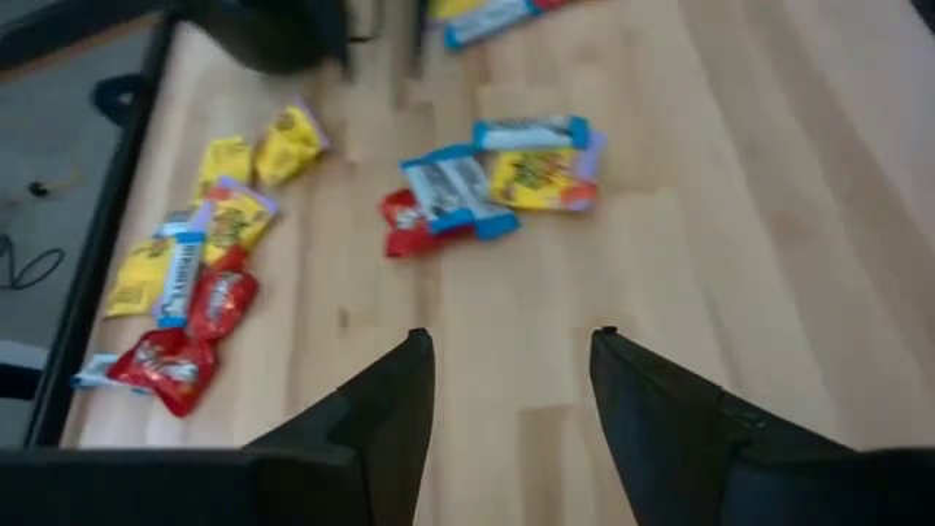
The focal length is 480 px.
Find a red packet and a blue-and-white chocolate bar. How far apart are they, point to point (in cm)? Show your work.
Red packet: pixel (167, 364), depth ≈ 38.3 cm
Blue-and-white chocolate bar: pixel (446, 174), depth ≈ 37.7 cm
Difference across the image ≈ 27.5 cm
Depth difference = 38.3 − 37.7 = 0.6 cm
Straight-line distance = √(difference across the image² + depth difference²) = √(27.5² + 0.6²) = 27.5 cm
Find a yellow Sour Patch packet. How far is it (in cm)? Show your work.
Position in the image: (294, 143)
Edge pixels: (258, 171), (315, 120)
Apparent span = √((315 − 258)² + (171 − 120)²) = 76 px
Real span ≈ 7.5 cm
Depth = focal length × real span / apparent span = 480 × 7.5 / 76 = 47.4 cm
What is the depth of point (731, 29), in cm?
37.0
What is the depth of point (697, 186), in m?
0.328
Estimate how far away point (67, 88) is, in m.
2.433
